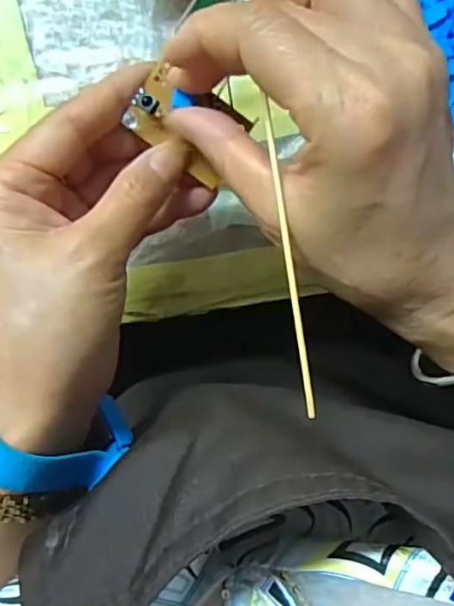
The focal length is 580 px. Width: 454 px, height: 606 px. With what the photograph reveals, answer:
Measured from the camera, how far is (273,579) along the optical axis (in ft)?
0.592

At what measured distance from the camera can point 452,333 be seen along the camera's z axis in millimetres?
216

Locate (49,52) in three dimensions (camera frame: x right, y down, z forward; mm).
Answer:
(-86, -118, 297)

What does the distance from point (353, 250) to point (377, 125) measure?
0.135ft

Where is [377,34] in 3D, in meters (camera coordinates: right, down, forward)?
(0.045, -0.078, 0.184)

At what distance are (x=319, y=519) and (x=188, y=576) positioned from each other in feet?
0.170

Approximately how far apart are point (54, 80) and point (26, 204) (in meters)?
0.113

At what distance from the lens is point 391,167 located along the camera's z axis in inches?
6.95

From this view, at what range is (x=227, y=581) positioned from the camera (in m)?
0.183

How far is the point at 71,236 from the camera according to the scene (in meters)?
0.203

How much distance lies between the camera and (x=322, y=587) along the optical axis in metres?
0.177

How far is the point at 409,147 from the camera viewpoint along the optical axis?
177mm

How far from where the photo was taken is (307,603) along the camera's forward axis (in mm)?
177

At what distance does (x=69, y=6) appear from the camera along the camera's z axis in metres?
0.297

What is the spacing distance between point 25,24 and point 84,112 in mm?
103

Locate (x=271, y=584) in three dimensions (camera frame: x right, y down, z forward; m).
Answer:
(0.015, 0.093, 0.180)
